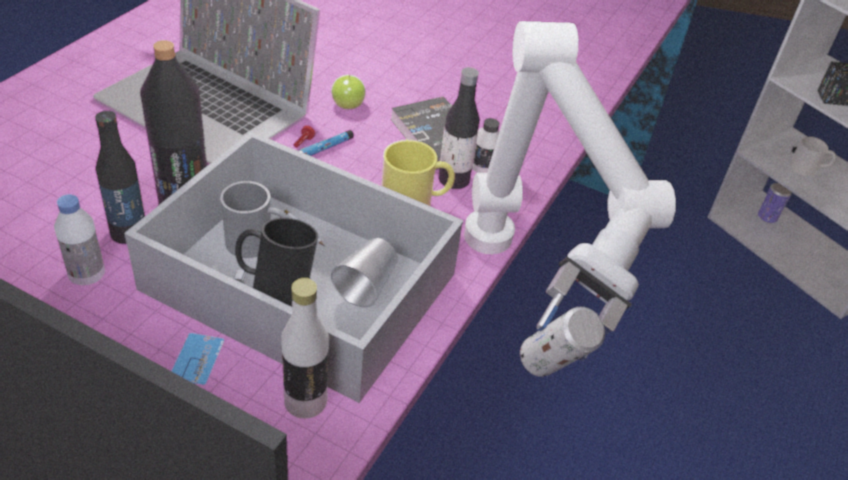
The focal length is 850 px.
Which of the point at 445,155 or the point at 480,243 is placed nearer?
the point at 480,243

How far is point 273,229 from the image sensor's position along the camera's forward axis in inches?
48.31

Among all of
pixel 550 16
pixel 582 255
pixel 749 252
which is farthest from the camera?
pixel 749 252

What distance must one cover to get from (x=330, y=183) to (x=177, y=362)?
37.7 cm

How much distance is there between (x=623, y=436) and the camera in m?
2.10

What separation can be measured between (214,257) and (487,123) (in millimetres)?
538

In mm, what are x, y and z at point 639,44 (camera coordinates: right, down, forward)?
(509, -462, 1996)

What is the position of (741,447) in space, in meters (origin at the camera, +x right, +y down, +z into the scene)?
(0.791, 0.517, 2.106)

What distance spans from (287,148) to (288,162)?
0.02 m

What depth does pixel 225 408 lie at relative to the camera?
2.594 ft

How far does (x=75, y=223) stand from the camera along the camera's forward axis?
48.18 inches

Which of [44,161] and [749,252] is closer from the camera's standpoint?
[44,161]

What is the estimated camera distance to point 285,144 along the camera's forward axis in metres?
1.60

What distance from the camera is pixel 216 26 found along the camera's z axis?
5.545 feet

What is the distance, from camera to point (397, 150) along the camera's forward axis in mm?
1463

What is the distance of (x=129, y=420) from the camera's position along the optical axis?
0.89m

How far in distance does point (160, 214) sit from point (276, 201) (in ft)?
0.83
